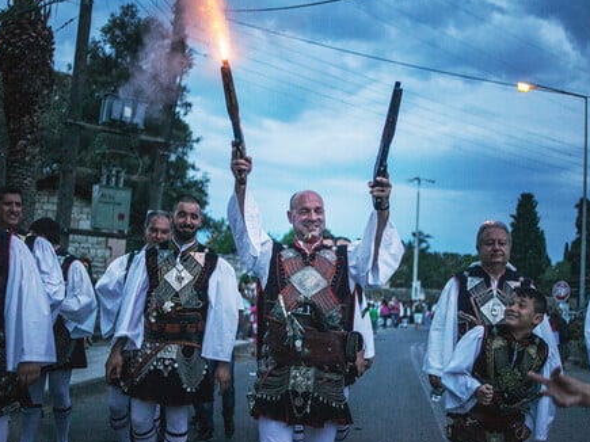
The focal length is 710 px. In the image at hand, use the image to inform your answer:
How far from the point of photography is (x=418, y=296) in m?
65.4

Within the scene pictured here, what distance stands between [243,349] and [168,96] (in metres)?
8.66

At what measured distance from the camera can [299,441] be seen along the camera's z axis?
680 centimetres

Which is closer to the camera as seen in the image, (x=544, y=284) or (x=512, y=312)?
(x=512, y=312)

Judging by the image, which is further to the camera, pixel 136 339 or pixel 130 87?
pixel 130 87

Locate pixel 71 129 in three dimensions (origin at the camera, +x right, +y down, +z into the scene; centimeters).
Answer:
(-457, -187, 1449)

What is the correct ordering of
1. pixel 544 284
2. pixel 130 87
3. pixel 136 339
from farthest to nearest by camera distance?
pixel 544 284 > pixel 130 87 > pixel 136 339

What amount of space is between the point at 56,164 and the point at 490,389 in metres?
32.3

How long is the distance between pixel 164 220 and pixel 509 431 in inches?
149

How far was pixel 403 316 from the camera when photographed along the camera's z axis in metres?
58.2

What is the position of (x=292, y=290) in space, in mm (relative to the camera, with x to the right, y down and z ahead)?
(-18, 469, 4738)

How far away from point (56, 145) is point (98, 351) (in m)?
18.7

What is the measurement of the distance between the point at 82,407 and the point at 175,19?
947cm

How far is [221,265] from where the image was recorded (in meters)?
5.90

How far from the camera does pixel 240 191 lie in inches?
188

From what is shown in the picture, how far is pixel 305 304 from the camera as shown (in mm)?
4678

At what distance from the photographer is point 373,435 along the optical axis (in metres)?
9.05

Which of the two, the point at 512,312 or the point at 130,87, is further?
the point at 130,87

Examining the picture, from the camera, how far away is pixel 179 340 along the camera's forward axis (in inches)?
217

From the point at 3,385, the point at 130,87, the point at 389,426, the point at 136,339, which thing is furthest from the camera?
the point at 130,87

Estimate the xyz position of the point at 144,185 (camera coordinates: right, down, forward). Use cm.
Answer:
(-738, -176, 3477)

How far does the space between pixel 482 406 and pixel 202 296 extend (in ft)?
7.55

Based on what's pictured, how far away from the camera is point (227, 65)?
4.34 metres
